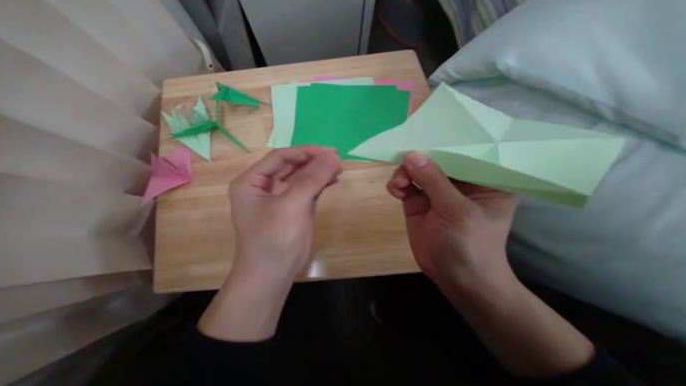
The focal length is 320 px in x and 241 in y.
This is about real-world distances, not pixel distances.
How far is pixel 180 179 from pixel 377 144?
0.30 metres

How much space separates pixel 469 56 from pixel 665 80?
0.17 m

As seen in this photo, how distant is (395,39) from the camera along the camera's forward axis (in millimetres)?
935

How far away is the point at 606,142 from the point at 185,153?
444 mm

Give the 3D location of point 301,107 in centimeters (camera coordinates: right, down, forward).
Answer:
(-6.0, -16.4, 43.5)

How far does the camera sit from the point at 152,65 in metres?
0.41

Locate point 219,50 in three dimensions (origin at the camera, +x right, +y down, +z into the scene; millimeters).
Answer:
(-333, -509, 754)

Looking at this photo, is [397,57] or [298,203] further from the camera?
[397,57]

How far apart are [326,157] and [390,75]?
0.32m

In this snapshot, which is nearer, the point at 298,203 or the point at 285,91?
the point at 298,203

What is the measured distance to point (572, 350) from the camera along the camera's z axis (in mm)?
221

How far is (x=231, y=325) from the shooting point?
0.695 ft

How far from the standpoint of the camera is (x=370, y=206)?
417 millimetres

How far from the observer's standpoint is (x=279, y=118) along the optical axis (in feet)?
1.42

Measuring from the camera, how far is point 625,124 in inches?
12.67

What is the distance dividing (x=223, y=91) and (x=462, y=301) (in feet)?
1.31

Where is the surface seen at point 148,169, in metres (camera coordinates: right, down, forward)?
(-0.275, -0.042, 0.419)

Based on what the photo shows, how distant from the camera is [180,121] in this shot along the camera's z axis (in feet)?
1.33

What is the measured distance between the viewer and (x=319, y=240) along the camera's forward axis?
0.40 m

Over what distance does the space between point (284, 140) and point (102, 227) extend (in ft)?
0.84
